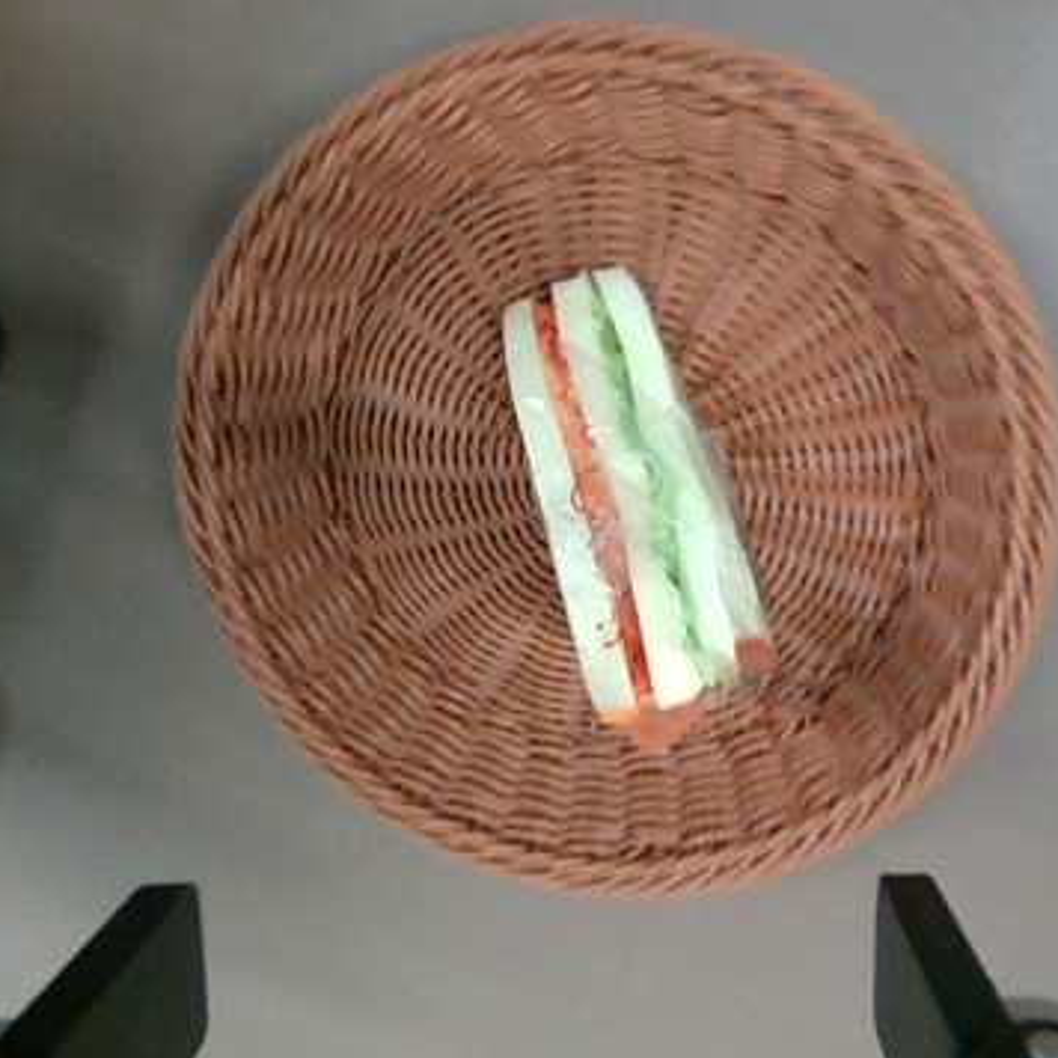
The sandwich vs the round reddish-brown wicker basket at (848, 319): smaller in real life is the sandwich.
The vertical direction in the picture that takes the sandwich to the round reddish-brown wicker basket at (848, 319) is up.
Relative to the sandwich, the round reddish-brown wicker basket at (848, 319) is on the right in the image.
